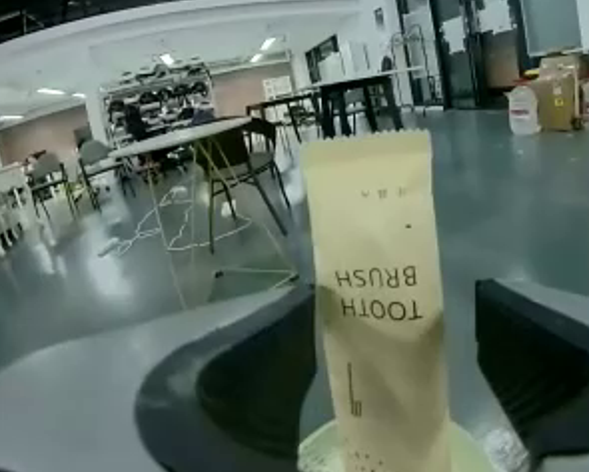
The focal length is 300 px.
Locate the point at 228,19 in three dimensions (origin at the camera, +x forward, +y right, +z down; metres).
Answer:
(4.678, -1.446, -3.720)

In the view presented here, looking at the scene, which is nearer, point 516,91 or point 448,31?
point 516,91

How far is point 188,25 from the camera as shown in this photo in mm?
4570

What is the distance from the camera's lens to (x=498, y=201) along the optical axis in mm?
1299

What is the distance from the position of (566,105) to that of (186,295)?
309.6 cm

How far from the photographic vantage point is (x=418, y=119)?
410.3 centimetres

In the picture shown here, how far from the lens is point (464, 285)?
0.932 meters

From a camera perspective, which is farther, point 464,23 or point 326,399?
point 464,23

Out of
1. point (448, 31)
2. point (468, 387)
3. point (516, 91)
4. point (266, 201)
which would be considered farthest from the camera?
point (448, 31)

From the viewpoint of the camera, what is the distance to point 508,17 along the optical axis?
249.8 cm

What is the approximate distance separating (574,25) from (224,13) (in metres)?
5.578

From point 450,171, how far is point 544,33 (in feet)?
8.797

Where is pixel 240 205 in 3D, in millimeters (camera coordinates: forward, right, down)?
(2427, -417, -228)

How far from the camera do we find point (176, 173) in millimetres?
4715

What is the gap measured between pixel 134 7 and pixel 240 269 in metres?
5.854

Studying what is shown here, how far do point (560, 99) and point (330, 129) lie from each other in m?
2.103

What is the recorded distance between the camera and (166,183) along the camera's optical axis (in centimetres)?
410.0

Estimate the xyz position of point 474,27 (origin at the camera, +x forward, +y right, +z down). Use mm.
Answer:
(3068, 2473, -2950)

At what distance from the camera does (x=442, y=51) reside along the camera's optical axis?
384.6cm

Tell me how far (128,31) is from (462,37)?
5.596 m

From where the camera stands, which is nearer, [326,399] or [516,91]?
[326,399]

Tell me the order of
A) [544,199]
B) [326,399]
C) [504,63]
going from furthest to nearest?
[504,63] → [544,199] → [326,399]

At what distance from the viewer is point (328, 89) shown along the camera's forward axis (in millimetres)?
1602
